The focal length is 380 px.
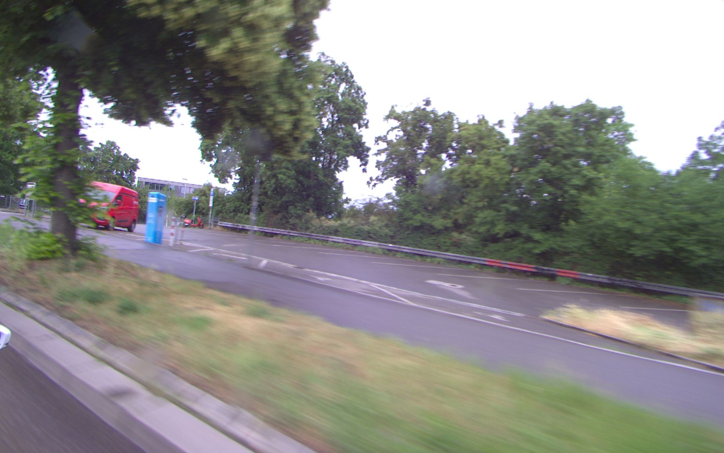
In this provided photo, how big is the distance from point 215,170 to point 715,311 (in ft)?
101

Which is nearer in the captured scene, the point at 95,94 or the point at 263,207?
the point at 95,94

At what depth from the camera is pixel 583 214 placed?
20486 millimetres

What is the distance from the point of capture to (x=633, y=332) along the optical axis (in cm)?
753

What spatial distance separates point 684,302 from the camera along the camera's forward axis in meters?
16.0

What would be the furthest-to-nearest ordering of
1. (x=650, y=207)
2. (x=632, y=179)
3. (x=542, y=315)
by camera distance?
(x=632, y=179) > (x=650, y=207) > (x=542, y=315)

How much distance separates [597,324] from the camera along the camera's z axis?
8.79 meters

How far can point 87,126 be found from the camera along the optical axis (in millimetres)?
6731

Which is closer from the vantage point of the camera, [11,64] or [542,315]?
[11,64]

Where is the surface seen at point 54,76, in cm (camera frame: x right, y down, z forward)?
(-547, -255, 679)

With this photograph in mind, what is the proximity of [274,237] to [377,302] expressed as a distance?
23.6m

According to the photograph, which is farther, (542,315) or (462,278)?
(462,278)

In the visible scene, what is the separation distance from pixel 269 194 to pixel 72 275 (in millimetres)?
23868

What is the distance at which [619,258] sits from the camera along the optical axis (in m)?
18.0

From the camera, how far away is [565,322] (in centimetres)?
965

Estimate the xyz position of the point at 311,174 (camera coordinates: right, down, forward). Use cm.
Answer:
(-408, -400, 3044)

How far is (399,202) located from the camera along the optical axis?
2385 centimetres

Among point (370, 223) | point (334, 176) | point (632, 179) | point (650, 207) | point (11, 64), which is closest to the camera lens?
point (11, 64)

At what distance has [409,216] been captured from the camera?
23.4 metres

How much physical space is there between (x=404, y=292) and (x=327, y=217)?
18833 millimetres

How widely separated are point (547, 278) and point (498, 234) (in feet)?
11.2

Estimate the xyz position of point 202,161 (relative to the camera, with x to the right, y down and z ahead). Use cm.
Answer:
(-1350, -529, 3214)

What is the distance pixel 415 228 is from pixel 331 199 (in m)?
8.36
